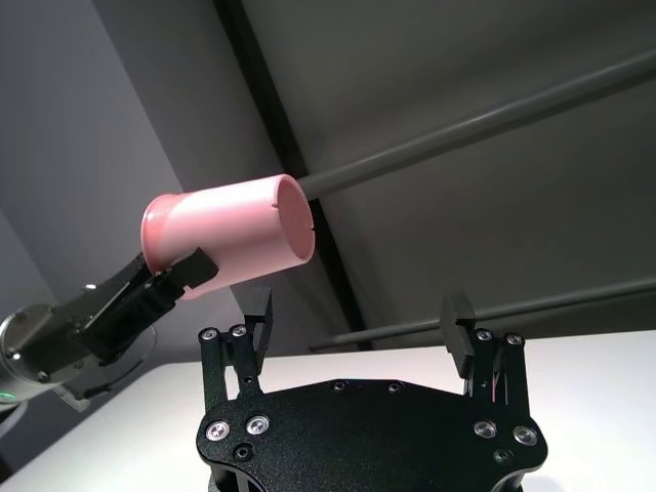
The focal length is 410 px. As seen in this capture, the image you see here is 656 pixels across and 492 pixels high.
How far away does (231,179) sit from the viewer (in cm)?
81.7

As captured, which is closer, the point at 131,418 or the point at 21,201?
the point at 131,418

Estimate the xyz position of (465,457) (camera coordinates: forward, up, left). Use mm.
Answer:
(104, -54, -35)

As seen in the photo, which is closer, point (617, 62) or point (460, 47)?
point (617, 62)

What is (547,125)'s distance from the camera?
0.76m

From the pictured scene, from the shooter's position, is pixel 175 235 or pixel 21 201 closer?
pixel 175 235

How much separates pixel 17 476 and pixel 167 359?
307 mm

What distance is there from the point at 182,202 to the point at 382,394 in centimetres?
16.3

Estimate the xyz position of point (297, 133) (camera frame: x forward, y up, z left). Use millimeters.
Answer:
(965, 279, 78)

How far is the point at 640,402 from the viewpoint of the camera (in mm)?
331

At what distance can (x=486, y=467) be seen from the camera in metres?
0.10

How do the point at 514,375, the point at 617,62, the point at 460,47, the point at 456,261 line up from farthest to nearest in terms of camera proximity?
the point at 456,261 → the point at 460,47 → the point at 617,62 → the point at 514,375

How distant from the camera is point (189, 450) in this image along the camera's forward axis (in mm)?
514

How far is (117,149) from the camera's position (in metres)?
0.70

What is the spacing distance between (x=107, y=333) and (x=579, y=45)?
2.789ft

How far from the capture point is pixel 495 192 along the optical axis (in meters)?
0.84

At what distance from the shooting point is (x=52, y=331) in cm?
24.8

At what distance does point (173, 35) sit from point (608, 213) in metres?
0.91

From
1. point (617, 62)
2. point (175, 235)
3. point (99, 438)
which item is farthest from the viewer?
point (99, 438)

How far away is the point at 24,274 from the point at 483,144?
40.37 inches

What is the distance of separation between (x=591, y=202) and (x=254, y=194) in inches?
31.69

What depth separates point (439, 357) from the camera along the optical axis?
1.628 feet

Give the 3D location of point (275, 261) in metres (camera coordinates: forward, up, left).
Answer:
(0.222, -0.006, 0.030)
